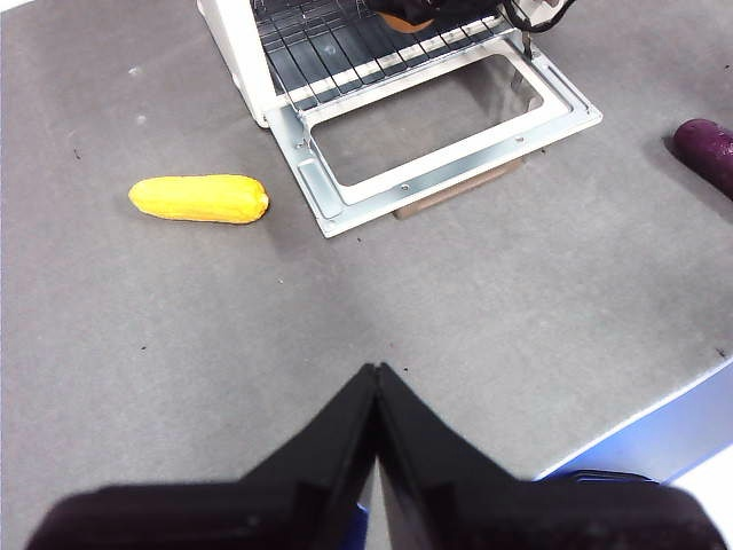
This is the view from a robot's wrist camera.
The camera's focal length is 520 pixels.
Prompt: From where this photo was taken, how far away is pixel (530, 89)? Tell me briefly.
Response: Roughly 57.8 cm.

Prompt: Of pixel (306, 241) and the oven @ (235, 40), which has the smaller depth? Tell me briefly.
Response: I'd say the oven @ (235, 40).

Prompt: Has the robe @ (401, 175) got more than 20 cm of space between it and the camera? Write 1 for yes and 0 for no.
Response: I can't spot any robe.

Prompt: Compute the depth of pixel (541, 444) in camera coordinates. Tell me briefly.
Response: That's 41.8 cm.

